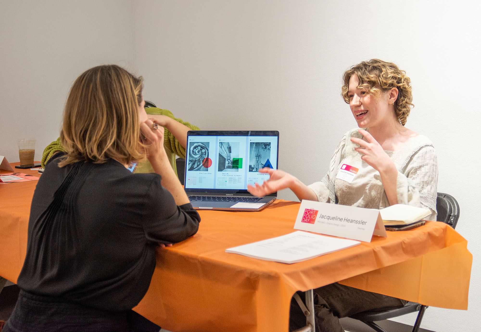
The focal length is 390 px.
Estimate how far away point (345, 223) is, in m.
1.129
